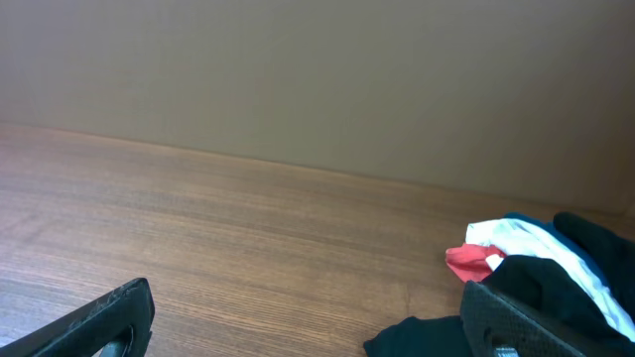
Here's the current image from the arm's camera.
The Euclidean distance from the gripper fingertips to the pink-red cloth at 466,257 is 35.9 centimetres.
Along the tool axis, the dark fabric at 609,248 sits beyond the tool tip by 18.9 centimetres.
Laterally, the dark fabric at 609,248 lies away from the gripper tips by 29.1 centimetres to the right.
